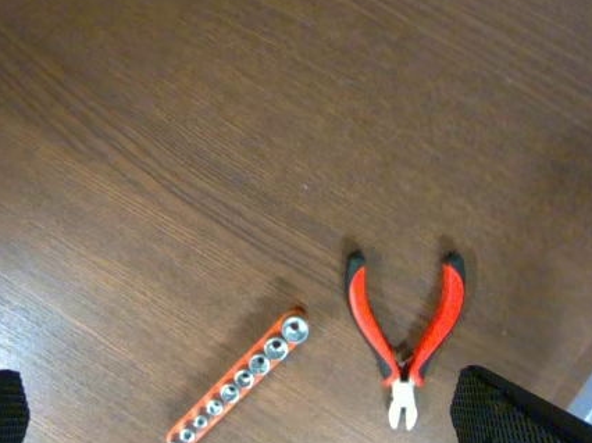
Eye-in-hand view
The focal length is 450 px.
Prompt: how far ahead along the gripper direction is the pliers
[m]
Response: 0.136

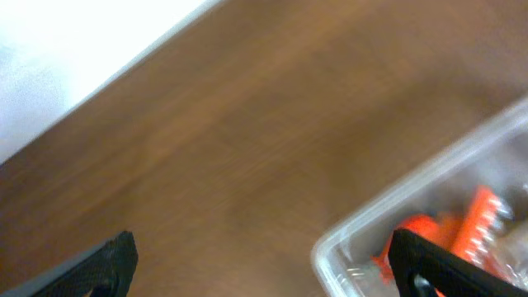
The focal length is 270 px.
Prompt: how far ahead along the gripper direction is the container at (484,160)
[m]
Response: 0.185

